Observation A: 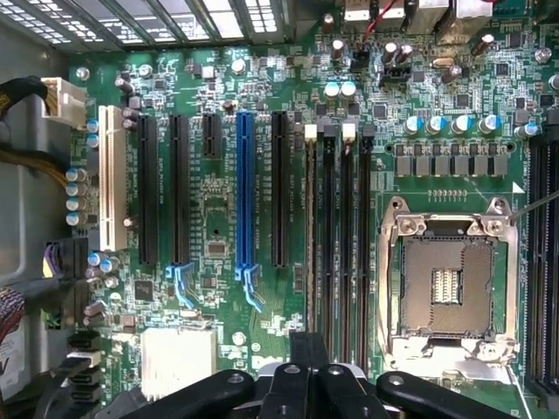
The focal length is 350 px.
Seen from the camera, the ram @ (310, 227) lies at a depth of 20.3 cm.
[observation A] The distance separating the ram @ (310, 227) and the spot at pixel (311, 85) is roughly 8.4 cm.
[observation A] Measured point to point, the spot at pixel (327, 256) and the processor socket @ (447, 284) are 7.1 cm apart.
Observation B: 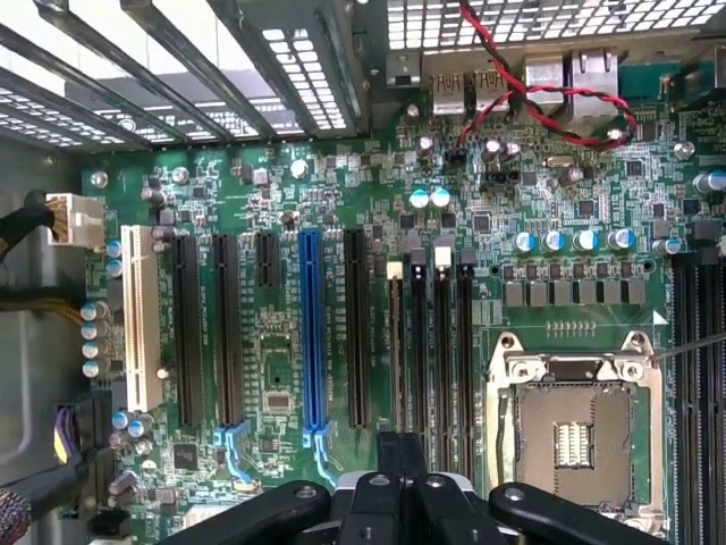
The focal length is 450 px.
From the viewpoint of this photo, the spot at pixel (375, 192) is 20.8 cm away.
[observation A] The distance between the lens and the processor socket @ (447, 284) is 19.8 cm.
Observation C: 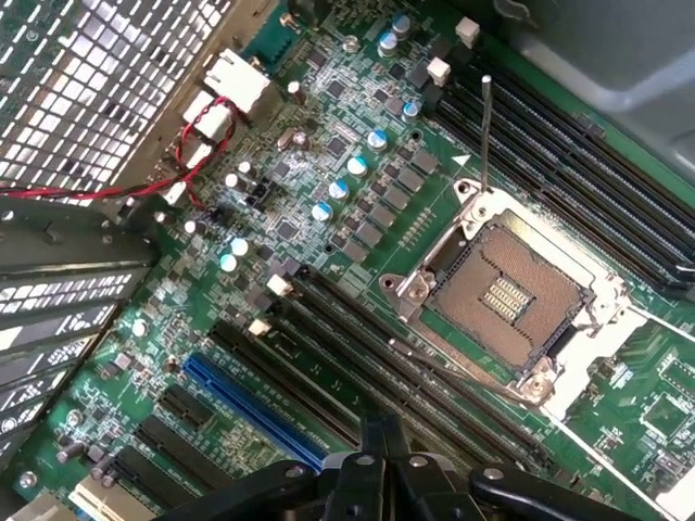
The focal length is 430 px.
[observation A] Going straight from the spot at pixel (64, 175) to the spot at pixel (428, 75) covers 23.0 cm.
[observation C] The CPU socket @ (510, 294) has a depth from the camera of 20.0 cm.
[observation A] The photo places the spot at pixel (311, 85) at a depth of 20.4 cm.
